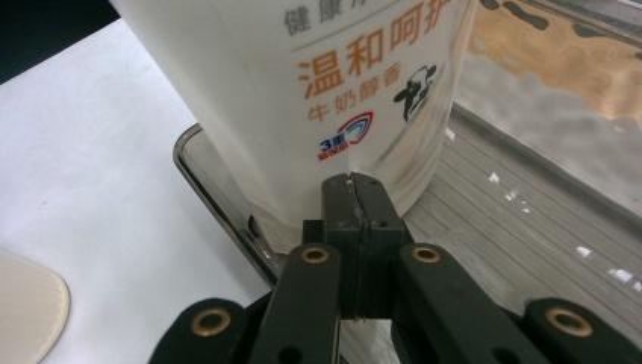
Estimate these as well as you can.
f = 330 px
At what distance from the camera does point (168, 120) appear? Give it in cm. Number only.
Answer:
23.5
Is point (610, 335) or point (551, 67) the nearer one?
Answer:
point (610, 335)
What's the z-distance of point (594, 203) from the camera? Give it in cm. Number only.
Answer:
16.4
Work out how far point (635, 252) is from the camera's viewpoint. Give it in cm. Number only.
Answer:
15.1
